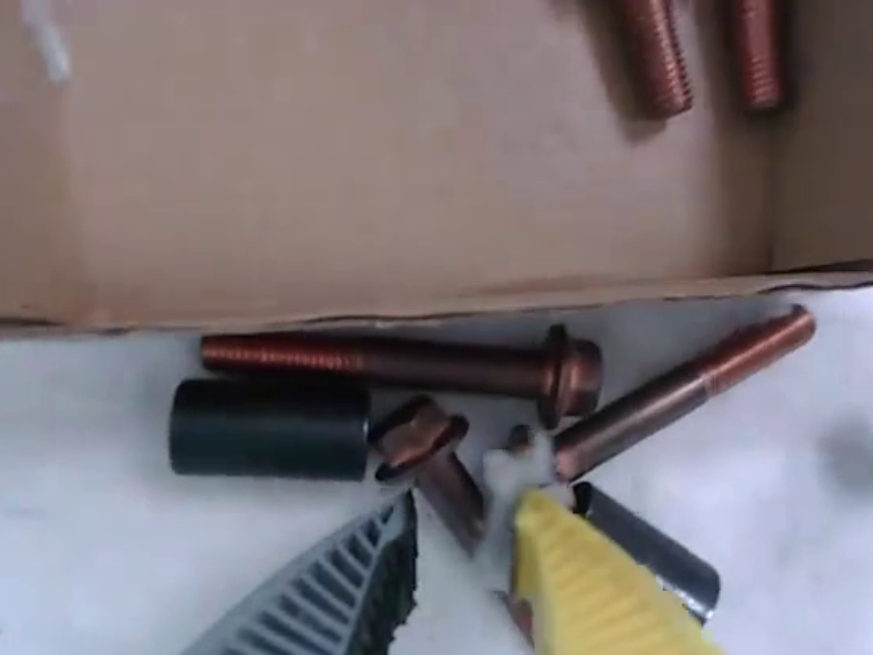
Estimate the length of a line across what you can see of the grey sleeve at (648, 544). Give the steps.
Actual span ~ 3.8 cm
Endpoints: (578, 483), (716, 602)
Apparent span = sqrt((716 - 578)**2 + (602 - 483)**2) = 182 px
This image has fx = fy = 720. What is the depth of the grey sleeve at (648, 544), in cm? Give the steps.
Depth = focal length * actual span / apparent span = 720 * 3.8 / 182 = 15.0 cm
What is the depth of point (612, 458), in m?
0.169
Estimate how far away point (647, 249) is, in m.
0.168
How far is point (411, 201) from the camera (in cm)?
15.9
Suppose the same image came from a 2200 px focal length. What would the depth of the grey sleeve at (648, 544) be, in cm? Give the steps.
Depth = focal length * actual span / apparent span = 2200 * 3.8 / 182 = 45.9 cm
